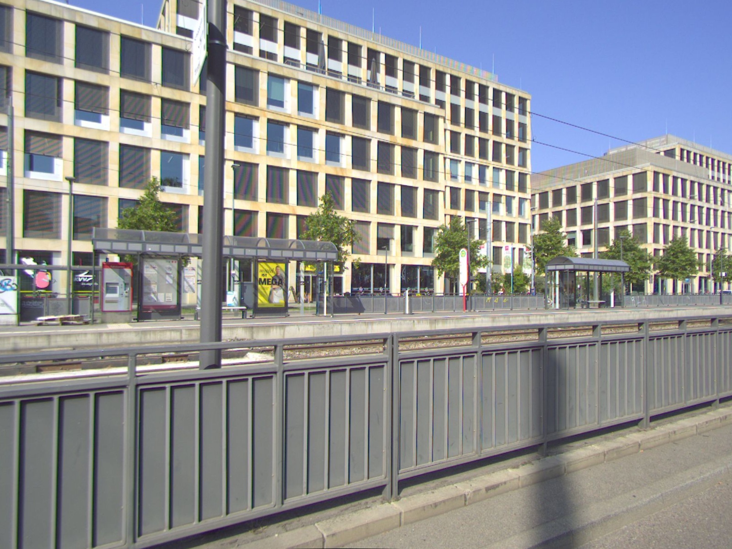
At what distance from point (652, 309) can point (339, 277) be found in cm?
2377

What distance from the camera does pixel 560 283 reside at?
2797 cm

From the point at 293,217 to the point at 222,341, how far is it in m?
27.2

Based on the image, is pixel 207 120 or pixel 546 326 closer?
pixel 207 120

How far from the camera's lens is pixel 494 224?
222 ft

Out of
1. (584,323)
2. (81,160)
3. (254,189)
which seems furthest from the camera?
(254,189)

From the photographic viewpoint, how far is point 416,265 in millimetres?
45351

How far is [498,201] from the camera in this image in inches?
2662

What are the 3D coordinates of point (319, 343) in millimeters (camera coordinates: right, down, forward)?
(-1227, 1742, 11759)

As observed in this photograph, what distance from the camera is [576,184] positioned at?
257 ft

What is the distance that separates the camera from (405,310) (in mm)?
19003

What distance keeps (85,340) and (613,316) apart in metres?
21.7

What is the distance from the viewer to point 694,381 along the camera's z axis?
15.5 ft

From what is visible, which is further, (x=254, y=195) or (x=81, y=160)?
(x=254, y=195)

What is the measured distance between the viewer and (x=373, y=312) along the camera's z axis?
18228mm

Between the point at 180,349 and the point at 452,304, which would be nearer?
the point at 180,349

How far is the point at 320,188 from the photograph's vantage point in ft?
129

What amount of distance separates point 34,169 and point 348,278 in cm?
2446

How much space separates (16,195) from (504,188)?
2335 inches

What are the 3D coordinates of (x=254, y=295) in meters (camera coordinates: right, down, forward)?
(-4.39, 0.78, 17.48)

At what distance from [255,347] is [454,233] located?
96.4ft

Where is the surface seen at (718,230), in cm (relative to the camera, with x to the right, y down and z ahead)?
(6195, -749, 8222)

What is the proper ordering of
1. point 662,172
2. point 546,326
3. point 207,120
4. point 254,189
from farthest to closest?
point 662,172 > point 254,189 > point 546,326 > point 207,120
